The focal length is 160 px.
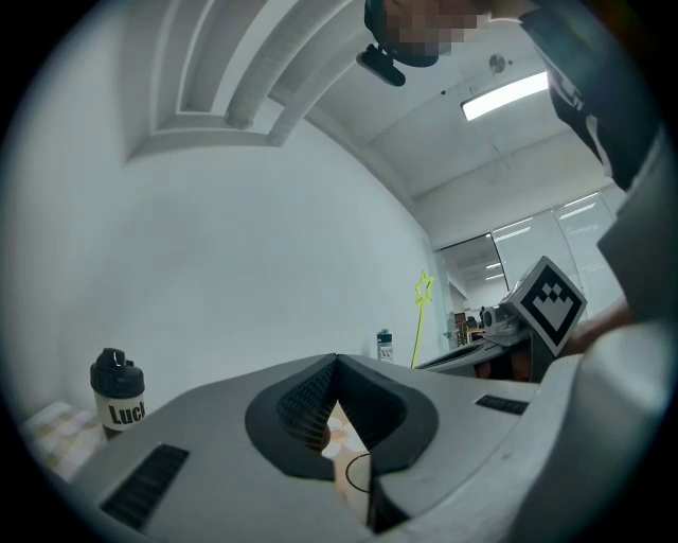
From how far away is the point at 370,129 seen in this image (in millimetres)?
1564

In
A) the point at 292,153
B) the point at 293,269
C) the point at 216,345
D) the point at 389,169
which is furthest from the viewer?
the point at 389,169

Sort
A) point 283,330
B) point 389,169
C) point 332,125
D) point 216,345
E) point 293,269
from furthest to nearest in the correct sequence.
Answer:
point 389,169
point 332,125
point 293,269
point 283,330
point 216,345

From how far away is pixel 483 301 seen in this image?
464.8cm

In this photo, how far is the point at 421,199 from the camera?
2.788 meters

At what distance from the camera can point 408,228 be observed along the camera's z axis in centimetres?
168.6

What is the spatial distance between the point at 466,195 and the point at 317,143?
109.65 inches

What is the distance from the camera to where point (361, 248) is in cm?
91.9

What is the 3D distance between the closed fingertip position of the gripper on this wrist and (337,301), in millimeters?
578

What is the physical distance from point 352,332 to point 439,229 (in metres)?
2.714

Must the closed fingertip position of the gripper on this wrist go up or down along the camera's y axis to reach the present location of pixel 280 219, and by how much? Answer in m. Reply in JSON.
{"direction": "up", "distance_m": 0.256}

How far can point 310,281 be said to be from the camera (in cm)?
61.3

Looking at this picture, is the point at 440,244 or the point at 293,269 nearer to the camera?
the point at 293,269

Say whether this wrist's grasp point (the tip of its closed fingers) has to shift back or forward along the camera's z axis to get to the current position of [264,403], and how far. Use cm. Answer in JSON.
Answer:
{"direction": "back", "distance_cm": 6.2}

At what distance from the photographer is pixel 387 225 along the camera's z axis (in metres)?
1.280

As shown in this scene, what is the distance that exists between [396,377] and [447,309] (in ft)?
8.140

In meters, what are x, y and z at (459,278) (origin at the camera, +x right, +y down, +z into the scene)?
(4.006, 0.248, 4.618)

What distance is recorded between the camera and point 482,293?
4704mm

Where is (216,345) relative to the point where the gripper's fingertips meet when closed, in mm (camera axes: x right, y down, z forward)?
(-335, 145, 232)

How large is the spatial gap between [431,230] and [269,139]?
2835 millimetres

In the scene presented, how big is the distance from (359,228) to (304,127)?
0.818 meters

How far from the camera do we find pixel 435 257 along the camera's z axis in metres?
2.318

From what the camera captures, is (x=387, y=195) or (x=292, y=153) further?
(x=387, y=195)

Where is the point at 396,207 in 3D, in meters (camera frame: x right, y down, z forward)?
(0.619, -0.689, 1.606)

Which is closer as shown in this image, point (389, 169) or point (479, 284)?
point (389, 169)

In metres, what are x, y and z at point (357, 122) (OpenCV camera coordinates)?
(0.217, -1.778, 1.498)

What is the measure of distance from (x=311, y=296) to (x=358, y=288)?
28.7 cm
